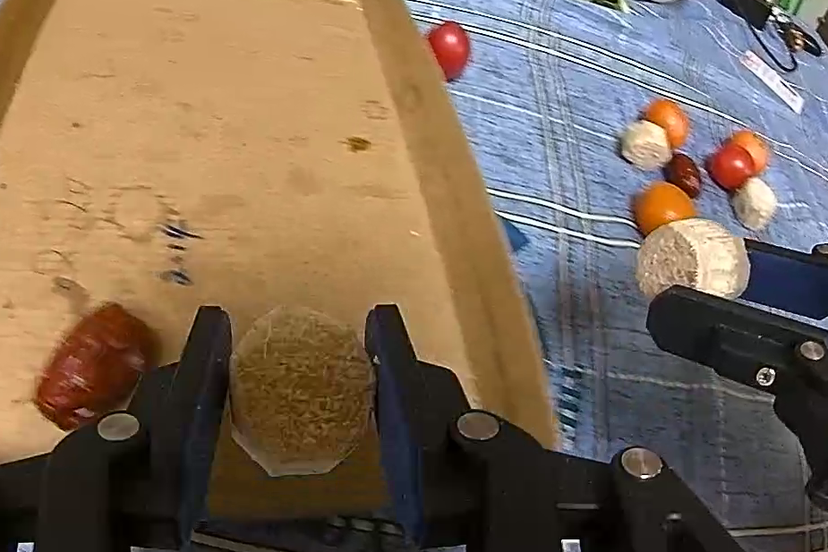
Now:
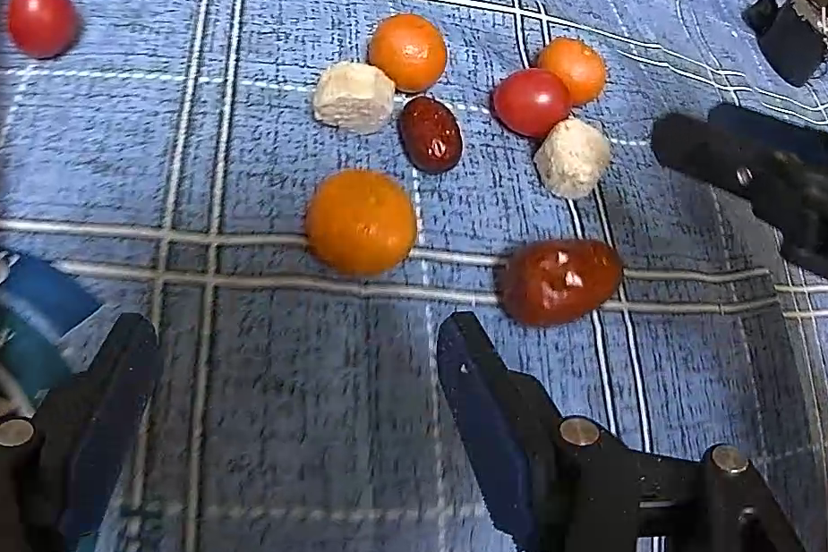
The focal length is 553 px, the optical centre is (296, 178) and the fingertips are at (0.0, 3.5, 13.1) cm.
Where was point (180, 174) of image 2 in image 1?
[556, 174]
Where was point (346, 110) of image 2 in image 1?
[646, 151]
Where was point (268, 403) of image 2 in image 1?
[630, 312]
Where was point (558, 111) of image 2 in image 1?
[746, 173]
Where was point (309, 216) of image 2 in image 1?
[635, 209]
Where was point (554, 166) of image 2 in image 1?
[747, 206]
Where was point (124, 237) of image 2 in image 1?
[536, 204]
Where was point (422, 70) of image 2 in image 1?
[678, 136]
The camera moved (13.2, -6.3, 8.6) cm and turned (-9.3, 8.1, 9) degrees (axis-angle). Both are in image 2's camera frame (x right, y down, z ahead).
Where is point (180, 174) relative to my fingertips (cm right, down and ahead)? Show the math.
Same point in image 1: (556, 174)
Lens distortion: too large to triangulate
Depth ≈ 18.9 cm
Right of the camera = (x - centre x) * depth / focal length = (180 - 296) * 18.9 / 553 = -4.0 cm
Down from the camera = (y - centre y) * depth / focal length = (174 - 178) * 18.9 / 553 = -0.1 cm
From the fingertips = (right, down, depth) - fingertips = (-4.0, -0.1, 18.9) - (0.0, 3.5, 13.1) = (-4.0, -3.6, 5.8) cm
Between the fingers? no
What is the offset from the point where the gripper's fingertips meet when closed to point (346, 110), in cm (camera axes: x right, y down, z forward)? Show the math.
Same point in image 1: (646, 151)
Lens distortion: too large to triangulate
Depth ≈ 19.6 cm
Right of the camera = (x - centre x) * depth / focal length = (346 - 296) * 19.6 / 553 = 1.8 cm
Down from the camera = (y - centre y) * depth / focal length = (110 - 178) * 19.6 / 553 = -2.4 cm
From the fingertips = (right, down, depth) - fingertips = (1.8, -2.4, 19.6) - (0.0, 3.5, 13.1) = (1.8, -5.9, 6.5) cm
Between the fingers? no
